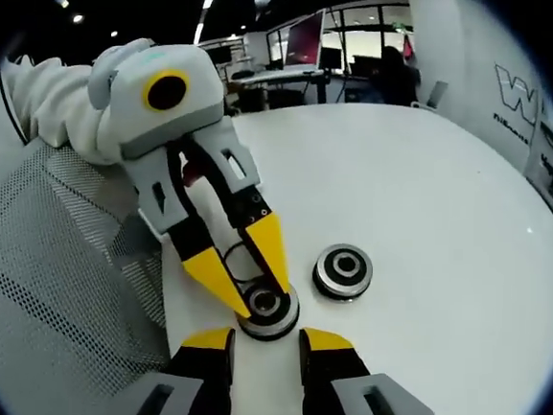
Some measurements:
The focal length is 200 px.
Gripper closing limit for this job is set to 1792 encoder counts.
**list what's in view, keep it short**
Robot arm, yellow-tipped grippers, two round wheel-like parts, thin black loop, white table, grey mesh, screen, person

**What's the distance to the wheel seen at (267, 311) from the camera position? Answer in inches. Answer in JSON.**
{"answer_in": 4.4}

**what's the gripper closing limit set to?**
The gripper closing limit is 1792 encoder counts.

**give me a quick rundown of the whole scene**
A white robot arm with yellow-tipped fingers is reaching down to a round metal and black wheel-like part on a white table, with a similar part lying to its right. Another pair of yellow-tipped fingers comes in from the bottom edge, and there's grey mesh on the left. Behind the table is an office-like room with a screen, windows and a person in dark clothing.

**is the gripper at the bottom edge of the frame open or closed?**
Open, gap between the fingers

